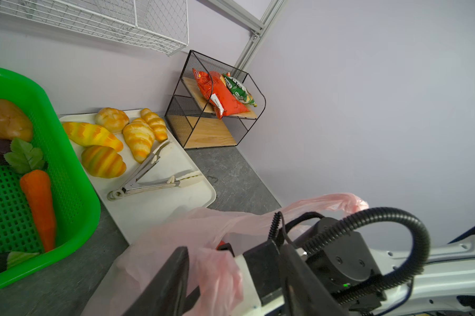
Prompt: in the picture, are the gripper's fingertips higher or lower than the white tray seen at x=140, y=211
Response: In the picture, the gripper's fingertips appear lower than the white tray seen at x=140, y=211.

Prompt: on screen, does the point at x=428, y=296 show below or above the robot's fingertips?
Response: The point at x=428, y=296 appears below the robot's fingertips in the frame.

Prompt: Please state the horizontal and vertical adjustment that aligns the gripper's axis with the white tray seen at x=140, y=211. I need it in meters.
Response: Move the gripper 0.20 meters left and 0.20 meters down.

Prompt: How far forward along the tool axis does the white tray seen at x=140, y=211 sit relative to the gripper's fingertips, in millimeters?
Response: It's 255 millimeters.

